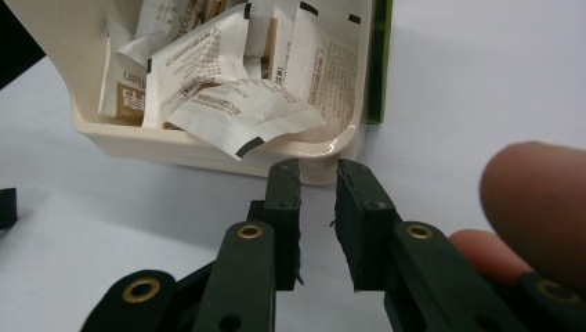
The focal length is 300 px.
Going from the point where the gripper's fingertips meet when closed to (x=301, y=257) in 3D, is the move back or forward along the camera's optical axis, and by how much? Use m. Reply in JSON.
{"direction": "forward", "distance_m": 0.031}

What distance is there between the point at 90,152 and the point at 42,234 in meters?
0.06

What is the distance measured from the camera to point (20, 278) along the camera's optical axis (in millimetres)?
164

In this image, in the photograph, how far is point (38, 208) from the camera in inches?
7.66

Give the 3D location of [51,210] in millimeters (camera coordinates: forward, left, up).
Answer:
(191, 154, -29)

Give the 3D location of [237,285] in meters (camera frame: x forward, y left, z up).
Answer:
(0.054, 0.010, -0.021)

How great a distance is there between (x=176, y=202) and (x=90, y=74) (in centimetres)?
8.0

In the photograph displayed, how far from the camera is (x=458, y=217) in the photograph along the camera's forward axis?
0.14 metres

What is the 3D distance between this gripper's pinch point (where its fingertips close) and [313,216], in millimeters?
48

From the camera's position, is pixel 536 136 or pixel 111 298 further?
pixel 536 136

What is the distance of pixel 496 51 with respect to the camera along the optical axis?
0.682 ft

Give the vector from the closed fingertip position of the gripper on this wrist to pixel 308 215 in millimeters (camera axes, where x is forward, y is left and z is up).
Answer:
(45, 0, -19)

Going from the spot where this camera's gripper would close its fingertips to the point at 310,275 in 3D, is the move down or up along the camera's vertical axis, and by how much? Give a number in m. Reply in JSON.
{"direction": "down", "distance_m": 0.044}

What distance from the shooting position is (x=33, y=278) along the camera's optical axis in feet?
0.53

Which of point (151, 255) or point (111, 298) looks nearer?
point (111, 298)

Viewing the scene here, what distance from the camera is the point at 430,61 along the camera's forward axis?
0.21 meters

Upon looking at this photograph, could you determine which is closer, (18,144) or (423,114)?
(423,114)

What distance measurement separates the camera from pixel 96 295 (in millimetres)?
151

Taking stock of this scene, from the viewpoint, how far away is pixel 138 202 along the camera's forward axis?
182mm

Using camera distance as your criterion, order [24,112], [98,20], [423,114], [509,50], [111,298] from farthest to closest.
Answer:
[24,112] > [509,50] > [423,114] > [98,20] > [111,298]

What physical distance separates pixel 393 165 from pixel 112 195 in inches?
6.79

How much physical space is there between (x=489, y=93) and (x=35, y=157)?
32.3 centimetres

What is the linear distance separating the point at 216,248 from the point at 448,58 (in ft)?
0.65

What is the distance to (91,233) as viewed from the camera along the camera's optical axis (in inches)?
6.88

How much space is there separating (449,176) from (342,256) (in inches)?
2.81

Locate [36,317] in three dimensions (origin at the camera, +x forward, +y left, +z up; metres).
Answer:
(0.149, 0.127, -0.076)

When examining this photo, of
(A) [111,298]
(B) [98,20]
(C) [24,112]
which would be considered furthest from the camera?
(C) [24,112]
